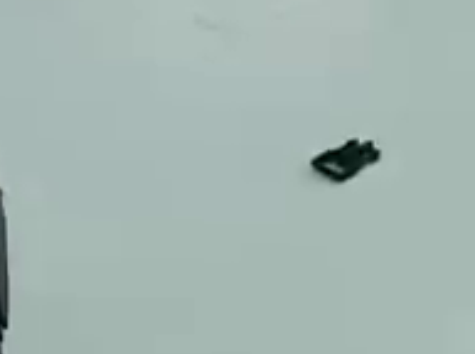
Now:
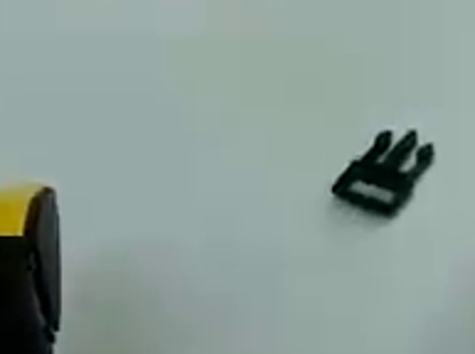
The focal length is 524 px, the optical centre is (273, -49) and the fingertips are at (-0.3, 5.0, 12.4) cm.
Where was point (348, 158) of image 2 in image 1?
[324, 148]
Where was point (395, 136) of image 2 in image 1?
[358, 142]
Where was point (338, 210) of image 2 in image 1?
[313, 177]
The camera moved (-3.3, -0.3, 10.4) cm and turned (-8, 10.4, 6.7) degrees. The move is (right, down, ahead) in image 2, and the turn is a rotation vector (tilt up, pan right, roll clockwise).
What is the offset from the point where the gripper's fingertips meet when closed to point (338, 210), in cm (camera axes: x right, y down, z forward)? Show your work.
Same point in image 1: (313, 177)
Lens distortion: large, but it mostly cancels out here
Corrected for the turn = (313, 177) rotated by (8, -10.4, -6.7) degrees = (239, 94)
Shift in y = 94 - 210 = -116 px
Pixels from centre = 94 - (-49) = 143 px
Depth = (focal length * move down - pixels from centre * move ahead) / shift = (524 * (-0.3) - 143 * 10.4) / (-116) = (-157.2 - 1487.2) / (-116) = -1644.4 / (-116) = 14.2 cm
Right of the camera: about 1.9 cm
Down from the camera: about 7.7 cm
From the fingertips = (right, down, depth) - fingertips = (1.9, 7.7, 14.2) - (-0.3, 5.0, 12.4) = (2.2, 2.7, 1.8) cm
Between the fingers? no
